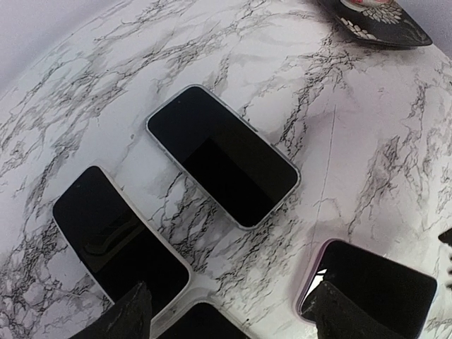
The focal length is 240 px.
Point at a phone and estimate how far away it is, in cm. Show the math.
Pixel: (244, 173)
Endpoints: (195, 181), (249, 126)
Span in the image = sqrt((249 - 195)^2 + (181 - 126)^2) = 77 px
True span: about 7.1 cm
Depth = focal length * true span / span in the image = 240 * 7.1 / 77 = 22.1 cm
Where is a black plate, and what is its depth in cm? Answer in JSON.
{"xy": [385, 25], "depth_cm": 29.1}
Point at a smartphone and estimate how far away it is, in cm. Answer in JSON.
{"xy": [123, 253], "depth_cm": 18.2}
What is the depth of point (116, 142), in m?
0.232
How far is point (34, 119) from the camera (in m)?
0.249
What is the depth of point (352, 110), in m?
0.240
